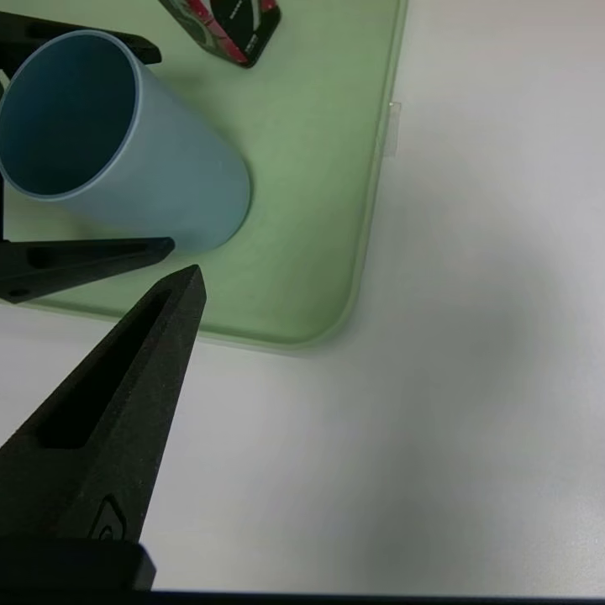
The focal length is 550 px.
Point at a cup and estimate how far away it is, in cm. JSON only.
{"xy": [71, 124], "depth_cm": 24.9}
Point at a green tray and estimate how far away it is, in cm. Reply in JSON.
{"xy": [295, 107], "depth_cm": 30.7}
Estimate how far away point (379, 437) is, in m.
0.267
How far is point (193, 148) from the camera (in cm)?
24.4
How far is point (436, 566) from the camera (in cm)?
25.0
